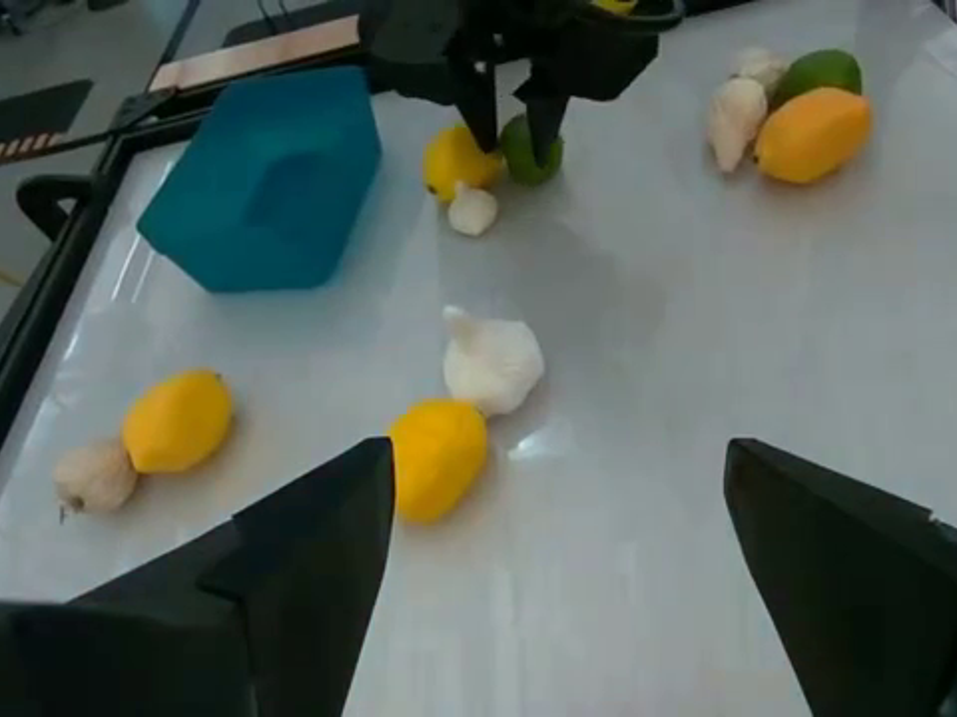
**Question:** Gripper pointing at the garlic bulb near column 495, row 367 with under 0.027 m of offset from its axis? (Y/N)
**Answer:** N

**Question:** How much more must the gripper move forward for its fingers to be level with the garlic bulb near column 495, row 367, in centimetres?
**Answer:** 22.6

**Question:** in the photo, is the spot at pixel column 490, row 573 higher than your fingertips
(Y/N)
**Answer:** N

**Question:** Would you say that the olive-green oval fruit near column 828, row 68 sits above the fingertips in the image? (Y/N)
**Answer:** Y

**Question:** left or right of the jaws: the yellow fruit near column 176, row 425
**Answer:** left

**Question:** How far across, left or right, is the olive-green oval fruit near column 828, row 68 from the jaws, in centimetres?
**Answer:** right: 19.8

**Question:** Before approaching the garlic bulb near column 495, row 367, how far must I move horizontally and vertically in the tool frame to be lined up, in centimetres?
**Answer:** left: 1.8 / down: 6.3

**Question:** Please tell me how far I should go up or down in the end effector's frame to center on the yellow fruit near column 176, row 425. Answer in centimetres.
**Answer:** down: 9.8

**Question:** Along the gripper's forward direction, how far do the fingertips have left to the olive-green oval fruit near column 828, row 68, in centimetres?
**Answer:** 36.3

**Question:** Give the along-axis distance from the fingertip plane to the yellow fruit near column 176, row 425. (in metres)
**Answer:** 0.227

